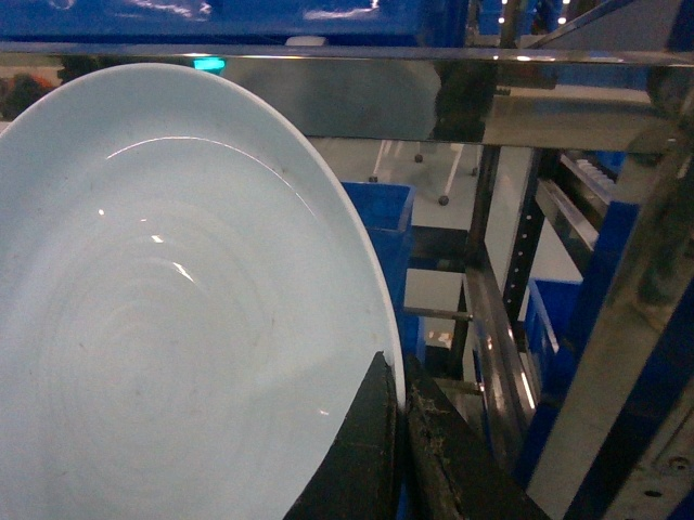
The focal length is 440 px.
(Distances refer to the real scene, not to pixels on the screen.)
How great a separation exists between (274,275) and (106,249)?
0.066 metres

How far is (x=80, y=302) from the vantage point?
14.6cm

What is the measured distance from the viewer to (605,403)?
0.876 ft

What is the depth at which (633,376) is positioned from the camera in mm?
250

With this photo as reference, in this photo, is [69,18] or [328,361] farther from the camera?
[69,18]

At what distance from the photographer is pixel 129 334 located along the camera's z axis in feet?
0.450

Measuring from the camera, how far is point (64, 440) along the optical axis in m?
0.141

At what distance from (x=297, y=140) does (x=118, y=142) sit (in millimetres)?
78

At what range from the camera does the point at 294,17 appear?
0.229 meters

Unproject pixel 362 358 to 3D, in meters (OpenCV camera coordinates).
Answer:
(0.002, 0.021, 0.102)

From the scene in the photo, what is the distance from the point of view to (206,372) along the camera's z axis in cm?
12.6

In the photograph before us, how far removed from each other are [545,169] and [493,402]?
20.72 inches

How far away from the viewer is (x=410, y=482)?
3.30 inches

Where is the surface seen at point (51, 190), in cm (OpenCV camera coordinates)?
(-10.3, -2.7, 14.8)

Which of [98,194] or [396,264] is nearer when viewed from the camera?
[98,194]

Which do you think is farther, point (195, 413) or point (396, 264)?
point (396, 264)

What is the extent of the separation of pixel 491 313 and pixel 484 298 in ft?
0.190

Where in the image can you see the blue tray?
(382, 217)
